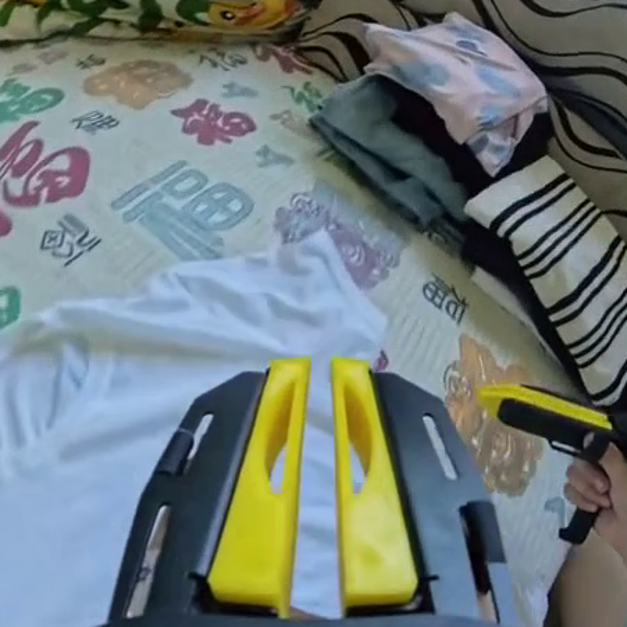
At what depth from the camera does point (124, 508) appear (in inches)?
11.60

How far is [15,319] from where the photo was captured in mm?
354

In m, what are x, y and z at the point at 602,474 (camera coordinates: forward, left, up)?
(0.229, -0.220, -0.117)

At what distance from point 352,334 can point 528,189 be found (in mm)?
403

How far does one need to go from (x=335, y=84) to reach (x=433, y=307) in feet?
2.07

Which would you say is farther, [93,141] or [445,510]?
[93,141]

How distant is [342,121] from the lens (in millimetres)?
623

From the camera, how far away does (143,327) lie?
1.290 feet

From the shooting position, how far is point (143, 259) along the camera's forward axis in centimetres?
43.9

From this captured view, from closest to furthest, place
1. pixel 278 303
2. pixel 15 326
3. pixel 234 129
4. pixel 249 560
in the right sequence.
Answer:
pixel 249 560, pixel 15 326, pixel 278 303, pixel 234 129

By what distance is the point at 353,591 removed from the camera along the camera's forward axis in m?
0.06

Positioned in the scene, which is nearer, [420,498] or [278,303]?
[420,498]

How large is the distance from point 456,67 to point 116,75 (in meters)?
0.63

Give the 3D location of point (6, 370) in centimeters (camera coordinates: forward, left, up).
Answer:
(32.0, 31.2, -5.0)

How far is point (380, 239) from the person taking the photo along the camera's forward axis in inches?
22.68

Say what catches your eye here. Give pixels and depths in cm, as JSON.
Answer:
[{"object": "white short sleeve shirt", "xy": [32, 451], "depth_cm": 29.2}, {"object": "wavy striped cushion", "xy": [605, 49], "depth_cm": 53.2}, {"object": "patterned bed cover", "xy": [60, 160], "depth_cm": 48.7}]

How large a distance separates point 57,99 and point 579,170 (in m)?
1.02

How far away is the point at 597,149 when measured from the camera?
644mm
